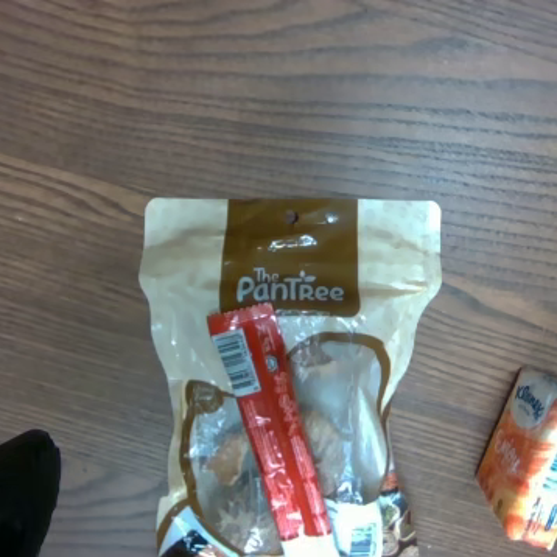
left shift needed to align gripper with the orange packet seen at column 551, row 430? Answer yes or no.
No
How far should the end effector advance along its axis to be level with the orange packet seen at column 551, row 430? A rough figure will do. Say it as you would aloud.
Five inches
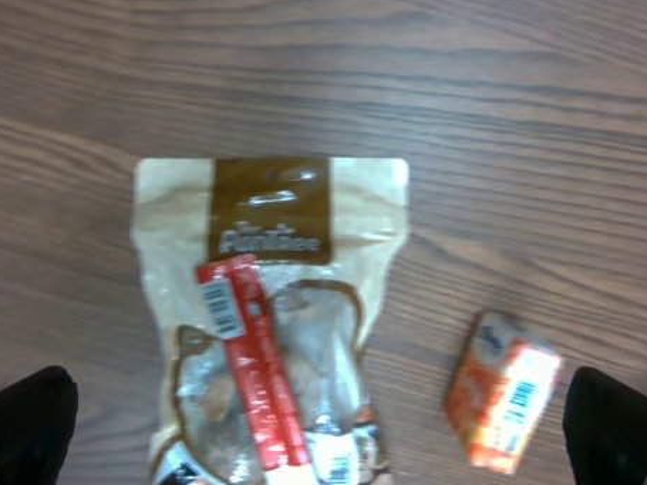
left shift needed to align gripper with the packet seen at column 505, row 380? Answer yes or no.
No
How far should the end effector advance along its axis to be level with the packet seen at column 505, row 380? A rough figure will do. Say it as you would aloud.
Four inches
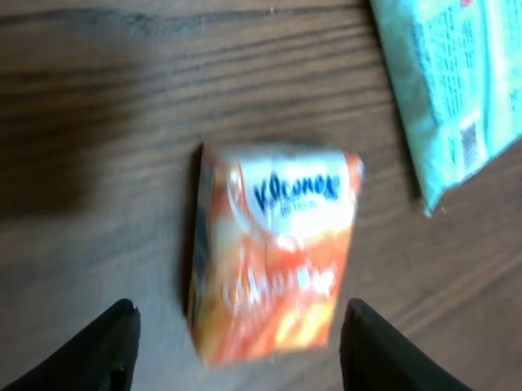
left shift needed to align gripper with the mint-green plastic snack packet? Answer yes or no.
No
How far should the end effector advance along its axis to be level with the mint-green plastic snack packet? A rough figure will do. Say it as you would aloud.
Three inches
